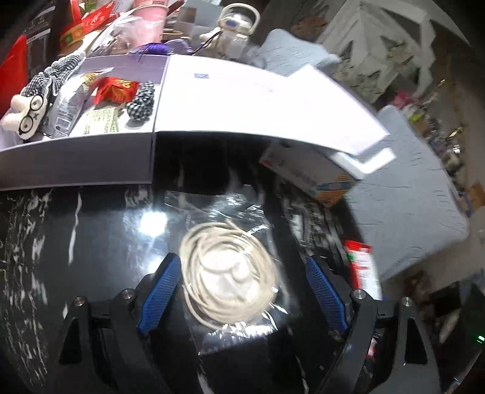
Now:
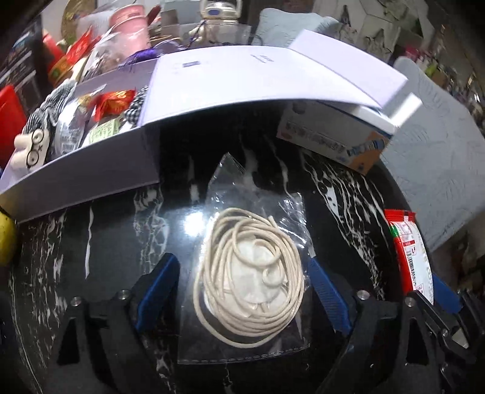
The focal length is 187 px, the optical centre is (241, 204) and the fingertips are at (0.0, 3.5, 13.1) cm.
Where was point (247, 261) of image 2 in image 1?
[229, 265]
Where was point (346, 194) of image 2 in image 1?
[308, 222]
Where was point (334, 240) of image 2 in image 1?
[293, 259]
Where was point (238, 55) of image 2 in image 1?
[243, 77]
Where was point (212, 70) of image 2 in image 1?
[219, 88]
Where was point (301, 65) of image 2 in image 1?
[295, 103]
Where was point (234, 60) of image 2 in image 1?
[239, 82]
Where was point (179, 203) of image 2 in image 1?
[168, 207]
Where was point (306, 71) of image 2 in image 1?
[298, 110]
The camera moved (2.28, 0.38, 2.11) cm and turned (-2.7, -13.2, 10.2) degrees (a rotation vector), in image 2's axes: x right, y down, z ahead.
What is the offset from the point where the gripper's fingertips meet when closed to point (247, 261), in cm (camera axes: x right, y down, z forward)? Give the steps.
Same point in image 1: (229, 265)
Lens distortion: small
Corrected for the turn = (229, 265) rotated by (2.7, 13.2, -10.2) degrees = (282, 254)
Disparity in x = 282 - 247 = 35 px
Pixels from centre = 282 - 241 = 41 px
Depth = (focal length · move right - pixels from centre · move ahead) / disparity = (187 · 2.28 - 41 · 2.11) / 35 = (426.36 - 86.51) / 35 = 339.85 / 35 = 9.7 cm
Right of the camera = (x - centre x) · depth / focal length = (247 - 241) · 9.7 / 187 = 0.3 cm
Down from the camera = (y - centre y) · depth / focal length = (261 - 204) · 9.7 / 187 = 3.0 cm
Offset = (right, down, depth) - fingertips = (0.3, 3.0, 9.7) - (0.0, 3.5, 13.1) = (0.3, -0.5, -3.4) cm
Between the fingers? maybe
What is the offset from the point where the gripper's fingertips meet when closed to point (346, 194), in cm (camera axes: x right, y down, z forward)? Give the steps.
Same point in image 1: (308, 222)
Lens distortion: too large to triangulate
Depth ≈ 16.8 cm
Right of the camera ≈ 10.6 cm
Down from the camera ≈ -1.1 cm
Offset = (right, down, depth) - fingertips = (10.6, -1.1, 16.8) - (0.0, 3.5, 13.1) = (10.6, -4.6, 3.7) cm
Between the fingers? no
